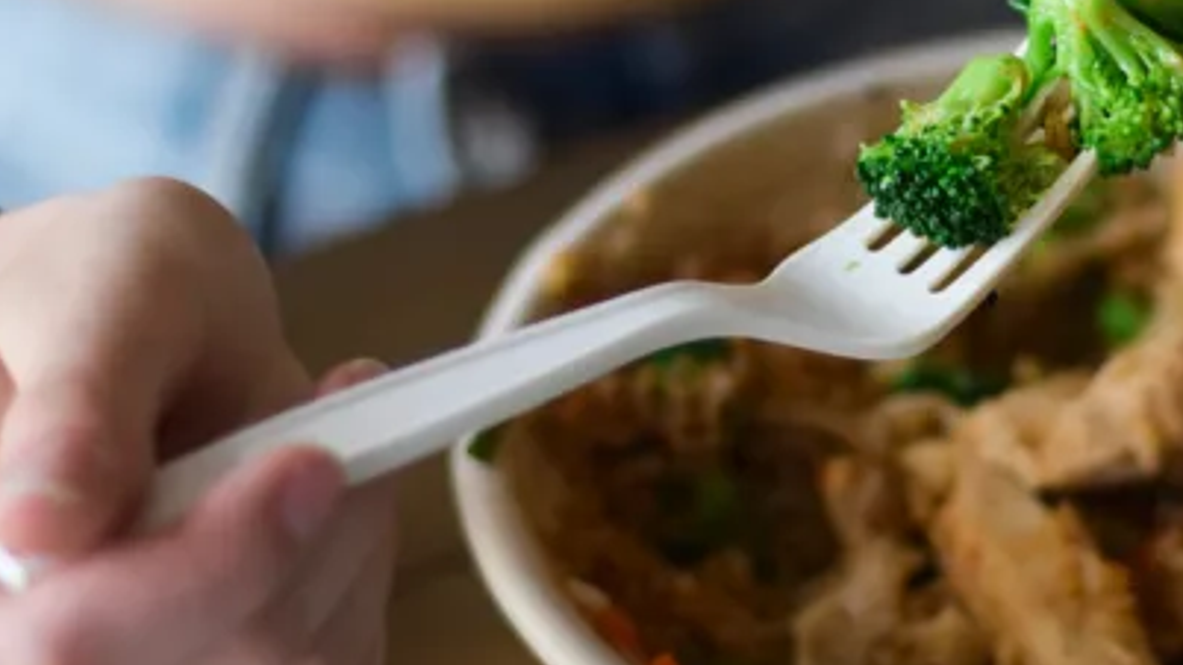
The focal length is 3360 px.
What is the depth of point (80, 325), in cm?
40.9
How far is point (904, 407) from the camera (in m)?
0.521
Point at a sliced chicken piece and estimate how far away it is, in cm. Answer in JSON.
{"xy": [1110, 654], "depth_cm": 46.9}
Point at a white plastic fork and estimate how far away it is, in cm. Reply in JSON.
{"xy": [631, 328], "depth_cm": 41.6}
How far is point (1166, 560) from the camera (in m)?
0.498
